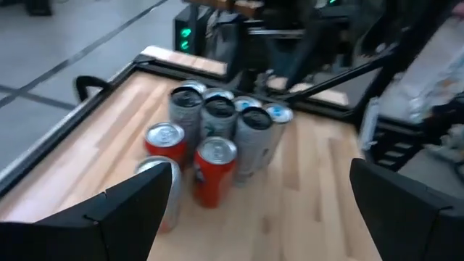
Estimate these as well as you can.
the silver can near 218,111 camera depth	14.7 inches
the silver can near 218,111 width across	2.1 inches
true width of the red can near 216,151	2.3 inches
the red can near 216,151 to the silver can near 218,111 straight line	2.5 inches
